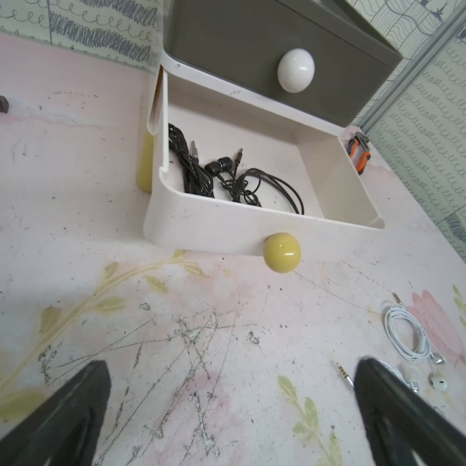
Compared with the round yellow-green ball knob, is the white drawer seen at (194, 222) on the right or the left in the picture?
Answer:
left
Is the round yellow-green ball knob under 7cm wide? Yes or no?
Answer:
Yes.
